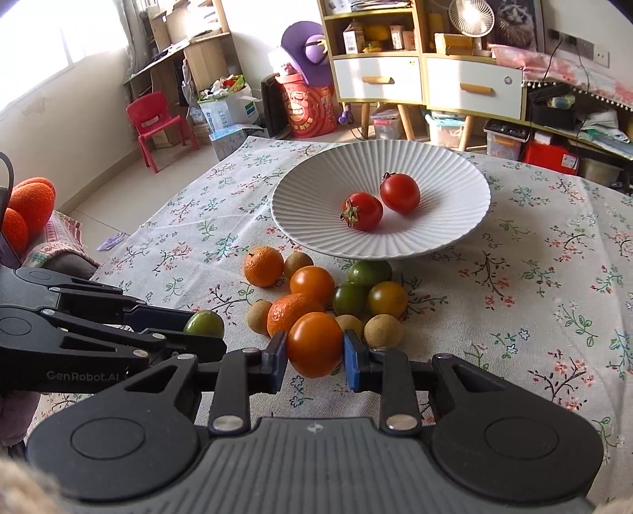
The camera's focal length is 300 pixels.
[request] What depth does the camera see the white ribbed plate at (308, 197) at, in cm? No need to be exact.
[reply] 30 centimetres
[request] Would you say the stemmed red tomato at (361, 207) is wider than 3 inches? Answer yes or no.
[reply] no
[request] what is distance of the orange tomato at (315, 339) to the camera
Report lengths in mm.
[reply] 133 millimetres
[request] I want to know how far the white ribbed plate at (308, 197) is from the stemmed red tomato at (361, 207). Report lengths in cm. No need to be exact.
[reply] 7 centimetres
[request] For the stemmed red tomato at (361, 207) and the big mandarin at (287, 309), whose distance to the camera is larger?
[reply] the stemmed red tomato
